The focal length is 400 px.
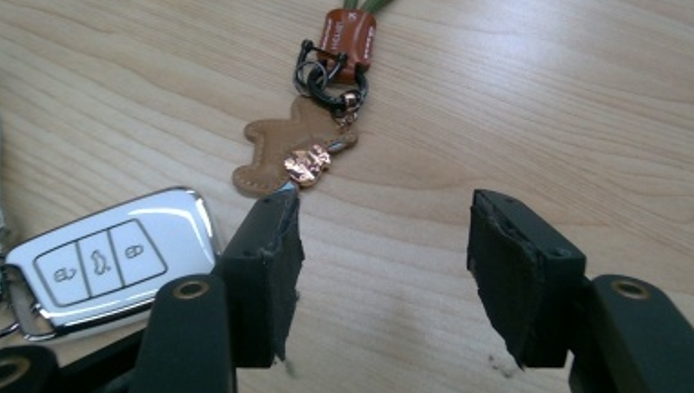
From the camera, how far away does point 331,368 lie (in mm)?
133

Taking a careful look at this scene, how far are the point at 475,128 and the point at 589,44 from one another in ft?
0.30

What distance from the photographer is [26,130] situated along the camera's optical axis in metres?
0.17

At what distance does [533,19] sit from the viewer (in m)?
0.22

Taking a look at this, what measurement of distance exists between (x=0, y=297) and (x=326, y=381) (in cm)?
10.7

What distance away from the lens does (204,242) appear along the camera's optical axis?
0.444ft

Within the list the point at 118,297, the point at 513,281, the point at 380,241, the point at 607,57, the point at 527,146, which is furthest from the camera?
the point at 607,57

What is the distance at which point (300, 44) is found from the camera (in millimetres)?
197

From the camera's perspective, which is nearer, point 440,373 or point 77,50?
point 440,373

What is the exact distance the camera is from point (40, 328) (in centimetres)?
12.5

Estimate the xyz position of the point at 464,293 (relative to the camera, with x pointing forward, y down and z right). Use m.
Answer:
(0.146, 0.036, 0.044)

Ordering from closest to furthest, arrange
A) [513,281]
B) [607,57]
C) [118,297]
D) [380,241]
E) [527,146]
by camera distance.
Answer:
[513,281] < [118,297] < [380,241] < [527,146] < [607,57]

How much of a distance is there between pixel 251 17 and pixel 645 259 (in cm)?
21.2

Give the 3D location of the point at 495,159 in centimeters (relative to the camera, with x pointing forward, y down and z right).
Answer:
(17.3, -1.6, 6.6)

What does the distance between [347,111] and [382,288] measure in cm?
7.6

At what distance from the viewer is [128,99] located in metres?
0.18

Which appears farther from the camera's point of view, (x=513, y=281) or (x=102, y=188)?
(x=102, y=188)

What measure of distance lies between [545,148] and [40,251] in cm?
20.0

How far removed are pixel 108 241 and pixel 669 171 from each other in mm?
232

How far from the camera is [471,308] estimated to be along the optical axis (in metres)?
0.14

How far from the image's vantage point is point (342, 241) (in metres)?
0.15

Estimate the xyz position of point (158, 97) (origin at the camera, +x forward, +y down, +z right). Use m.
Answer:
(0.178, -0.044, -0.084)

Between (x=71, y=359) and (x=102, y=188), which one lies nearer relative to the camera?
(x=71, y=359)
